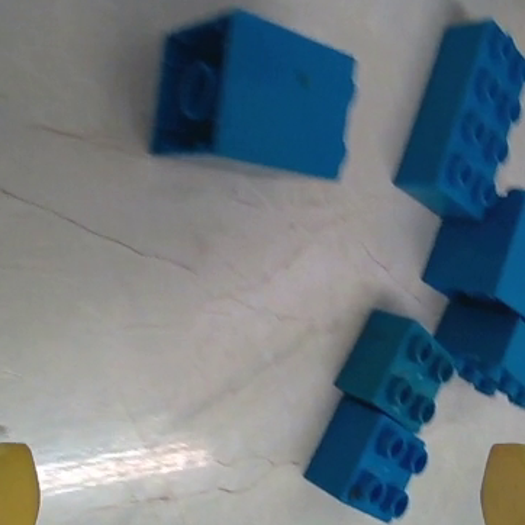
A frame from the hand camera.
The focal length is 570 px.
If this photo were flipped top-to-bottom, which side of the square blue brick seen at (493, 258) would the large blue lego seen at (366, 461) be on: right or left?
A. right
B. left
Answer:
B. left
Seen from the wrist camera, if the square blue brick seen at (493, 258) were carried over to a box held by the gripper, which way would the square blue brick seen at (493, 258) move, left or right?
A. left
B. right
Answer:
A. left
If the image is covered over from the top downward, is the square blue brick seen at (493, 258) hidden before the large blue lego seen at (366, 461)?
A. no
B. yes
Answer:
B. yes
